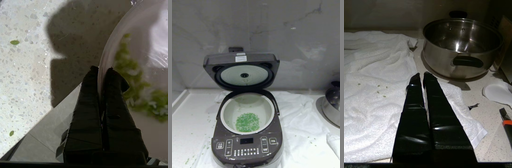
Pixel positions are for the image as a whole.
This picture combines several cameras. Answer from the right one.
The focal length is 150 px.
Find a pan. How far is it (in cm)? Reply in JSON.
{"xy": [462, 46], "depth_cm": 58.3}
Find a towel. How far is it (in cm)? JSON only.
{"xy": [367, 93], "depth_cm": 43.3}
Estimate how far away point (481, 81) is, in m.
0.490
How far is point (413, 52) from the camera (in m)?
0.603
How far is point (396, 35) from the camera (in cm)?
64.8
